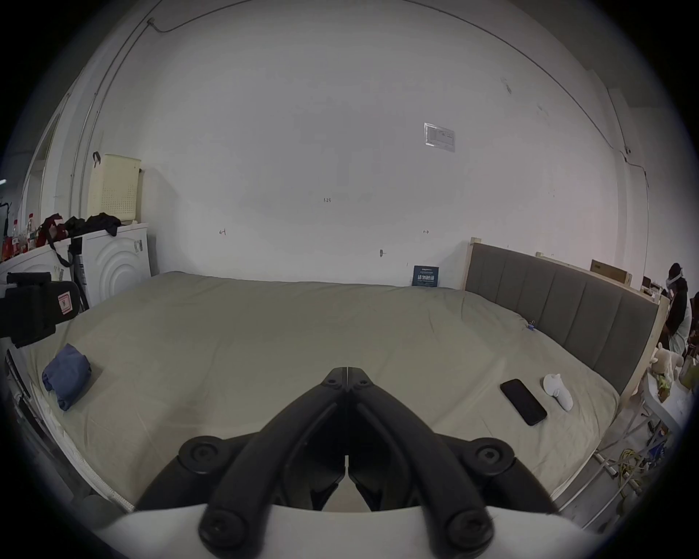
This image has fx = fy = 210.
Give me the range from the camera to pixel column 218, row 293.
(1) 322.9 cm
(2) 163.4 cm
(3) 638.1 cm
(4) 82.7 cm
(4) 82.7 cm
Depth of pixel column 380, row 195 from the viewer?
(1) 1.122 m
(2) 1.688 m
(1) 1.122 m
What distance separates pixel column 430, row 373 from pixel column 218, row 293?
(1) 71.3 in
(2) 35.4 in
(2) 35.4 in
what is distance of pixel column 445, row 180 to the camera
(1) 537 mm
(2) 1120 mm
(2) 1120 mm
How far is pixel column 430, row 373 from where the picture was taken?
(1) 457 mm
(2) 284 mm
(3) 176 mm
(1) 457 mm
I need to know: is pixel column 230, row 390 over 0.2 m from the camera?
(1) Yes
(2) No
(1) Yes
